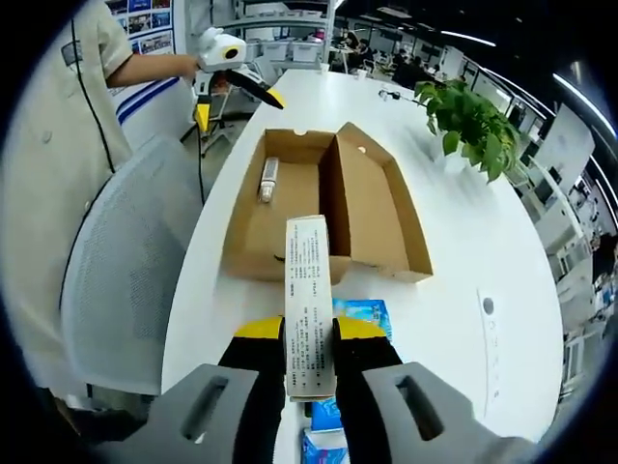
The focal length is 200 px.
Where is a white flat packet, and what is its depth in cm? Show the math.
Pixel: (309, 300)
Opposite edges: (284, 309), (333, 307)
Size in the image = sqrt((333 - 284)**2 + (309 - 307)**2) = 49 px
Physical size ~ 2.7 cm
Distance from the camera = focal length * physical size / size in the image = 200 * 2.7 / 49 = 11.0 cm
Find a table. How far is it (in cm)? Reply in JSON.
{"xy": [463, 261], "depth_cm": 34.3}
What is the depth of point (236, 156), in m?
0.47
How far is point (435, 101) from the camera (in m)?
0.41
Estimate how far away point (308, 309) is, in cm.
10.8
